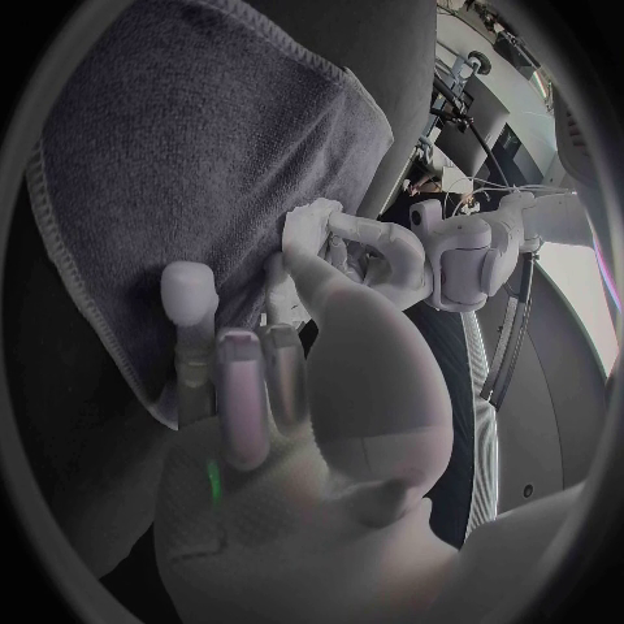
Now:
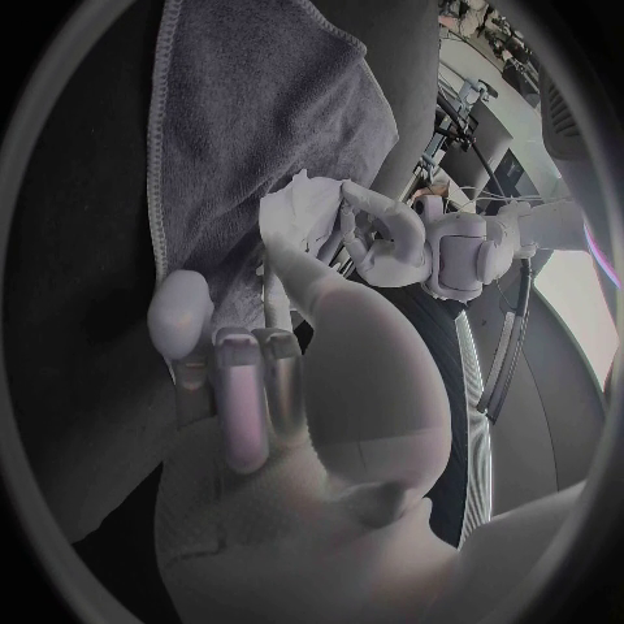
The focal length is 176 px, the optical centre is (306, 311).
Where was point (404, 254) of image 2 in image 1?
[403, 278]
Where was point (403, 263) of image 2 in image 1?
[402, 289]
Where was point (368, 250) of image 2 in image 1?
[364, 278]
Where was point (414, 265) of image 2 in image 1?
[413, 289]
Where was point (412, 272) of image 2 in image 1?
[412, 295]
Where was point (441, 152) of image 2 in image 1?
[436, 130]
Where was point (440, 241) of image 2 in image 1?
[440, 257]
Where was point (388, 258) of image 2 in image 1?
[385, 285]
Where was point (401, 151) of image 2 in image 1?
[395, 147]
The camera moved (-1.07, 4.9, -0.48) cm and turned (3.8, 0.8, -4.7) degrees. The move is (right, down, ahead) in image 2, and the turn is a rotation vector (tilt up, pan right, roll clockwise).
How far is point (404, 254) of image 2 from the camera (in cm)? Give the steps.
In image 1: (403, 278)
Lens distortion: too large to triangulate
Estimated depth ≈ 19.5 cm
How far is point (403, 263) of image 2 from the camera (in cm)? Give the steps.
In image 1: (402, 289)
Lens distortion: too large to triangulate
Estimated depth ≈ 20.2 cm
